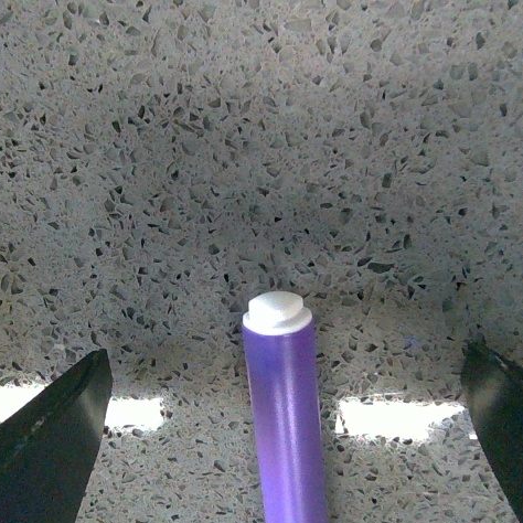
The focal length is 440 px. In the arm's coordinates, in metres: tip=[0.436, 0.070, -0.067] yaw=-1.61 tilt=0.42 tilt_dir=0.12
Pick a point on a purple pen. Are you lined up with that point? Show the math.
Purple pen: at (277, 324)
Going straight down, the gripper lands at: (277, 363)
Error right in the picture ~ 0.000 m
Error up in the picture ~ 0.012 m
Picture right, in the arm's axes = (cos(yaw), sin(yaw)) = (cos(-1.61), sin(-1.61)) = (-0.039, -0.999)
Picture up, in the arm's axes = (-sin(yaw), cos(yaw)) = (0.999, -0.039)
Move = error right * picture right + error up * picture up = 0.000 * (-0.039, -0.999) + 0.012 * (0.999, -0.039) = (0.012, 0.000) m
New position = tip + move = (0.436, 0.070) + (0.012, 0.000) = (0.448, 0.070) m
Length of the move = sqrt(0.012**2 + 0.000**2) = 0.012 m
Lined up (within 0.02 m)? 0.012 < 0.02, so yes
